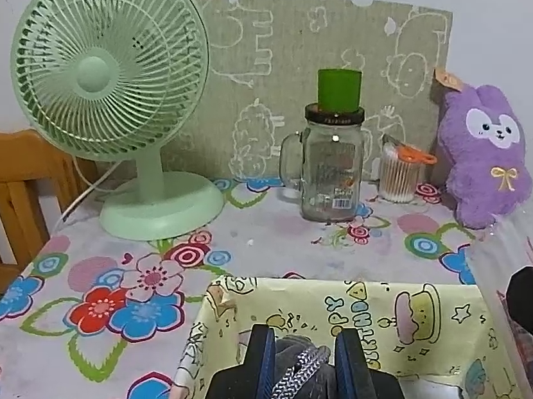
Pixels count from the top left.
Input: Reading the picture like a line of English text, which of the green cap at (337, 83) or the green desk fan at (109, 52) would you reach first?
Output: the green desk fan
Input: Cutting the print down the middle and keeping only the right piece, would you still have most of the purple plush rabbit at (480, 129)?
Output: yes
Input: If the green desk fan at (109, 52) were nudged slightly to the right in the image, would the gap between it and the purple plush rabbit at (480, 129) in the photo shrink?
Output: yes
